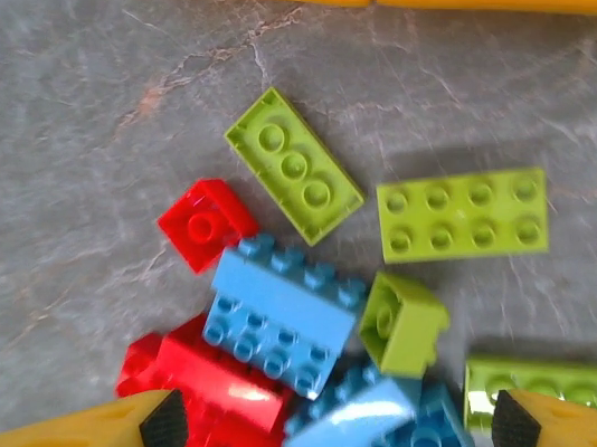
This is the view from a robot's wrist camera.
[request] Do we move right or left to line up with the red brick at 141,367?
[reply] left
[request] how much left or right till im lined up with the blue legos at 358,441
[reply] right 0.3 inches
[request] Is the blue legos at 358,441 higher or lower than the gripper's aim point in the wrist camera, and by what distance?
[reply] down 3.3 inches
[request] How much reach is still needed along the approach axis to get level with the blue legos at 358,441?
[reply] approximately 2.4 inches
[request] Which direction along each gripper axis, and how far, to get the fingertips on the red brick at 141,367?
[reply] left 4.0 inches / down 3.2 inches / forward 4.1 inches
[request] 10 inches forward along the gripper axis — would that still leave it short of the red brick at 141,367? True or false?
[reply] false
